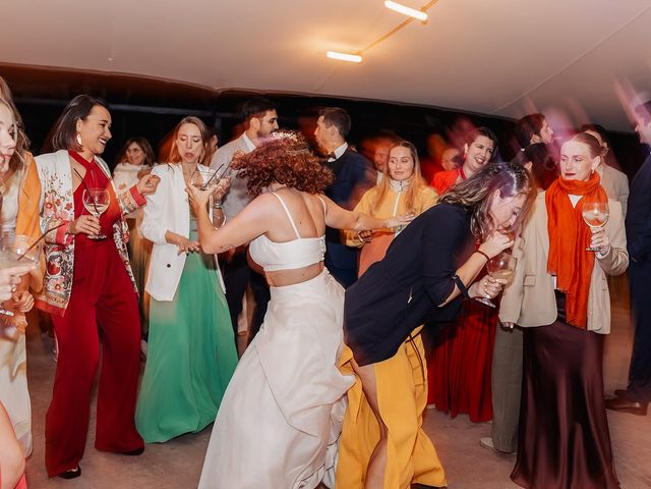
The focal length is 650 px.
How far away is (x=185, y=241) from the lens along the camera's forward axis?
11.7 feet

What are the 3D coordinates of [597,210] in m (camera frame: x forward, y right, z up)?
(2.72, 1.13, 0.14)

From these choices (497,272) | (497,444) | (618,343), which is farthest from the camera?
(618,343)

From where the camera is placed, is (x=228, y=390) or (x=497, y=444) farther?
(x=497, y=444)

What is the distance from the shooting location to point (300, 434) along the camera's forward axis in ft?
8.48

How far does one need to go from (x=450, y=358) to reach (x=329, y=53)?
12.8ft

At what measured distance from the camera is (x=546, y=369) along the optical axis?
3.03 m

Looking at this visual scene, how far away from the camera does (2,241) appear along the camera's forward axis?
1.78 m

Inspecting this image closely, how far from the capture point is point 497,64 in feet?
22.3

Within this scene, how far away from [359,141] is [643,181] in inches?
210

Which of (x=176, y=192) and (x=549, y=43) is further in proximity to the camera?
(x=549, y=43)

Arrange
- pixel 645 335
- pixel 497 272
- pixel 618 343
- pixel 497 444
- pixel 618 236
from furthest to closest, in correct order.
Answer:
pixel 618 343 > pixel 645 335 > pixel 497 444 > pixel 618 236 > pixel 497 272

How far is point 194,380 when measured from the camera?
152 inches

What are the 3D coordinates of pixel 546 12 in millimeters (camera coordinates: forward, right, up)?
(5504, 1865, 1951)

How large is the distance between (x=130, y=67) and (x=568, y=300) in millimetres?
5729

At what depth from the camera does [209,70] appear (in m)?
7.12

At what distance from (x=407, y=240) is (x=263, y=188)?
2.25 ft

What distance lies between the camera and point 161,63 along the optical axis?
22.8 feet

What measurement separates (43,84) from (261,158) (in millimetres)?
5962

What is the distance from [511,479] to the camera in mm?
3227

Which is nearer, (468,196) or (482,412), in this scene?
(468,196)

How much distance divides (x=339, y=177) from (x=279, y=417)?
8.35 feet

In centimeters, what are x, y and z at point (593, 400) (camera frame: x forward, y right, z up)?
(295, 121, -70)
